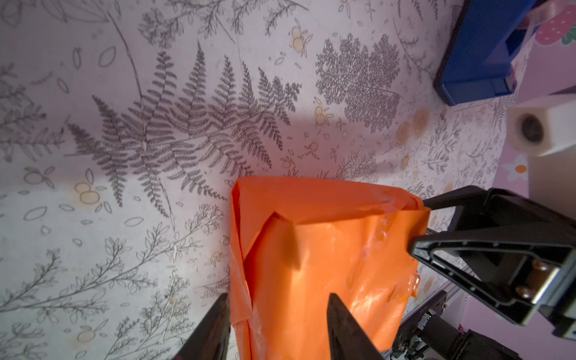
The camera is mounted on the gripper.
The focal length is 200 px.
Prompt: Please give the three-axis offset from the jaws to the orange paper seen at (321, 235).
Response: 22 mm right, then 14 mm up, then 27 mm forward

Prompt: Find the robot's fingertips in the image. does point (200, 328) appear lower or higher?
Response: lower

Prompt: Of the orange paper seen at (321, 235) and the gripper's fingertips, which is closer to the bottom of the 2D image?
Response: the gripper's fingertips

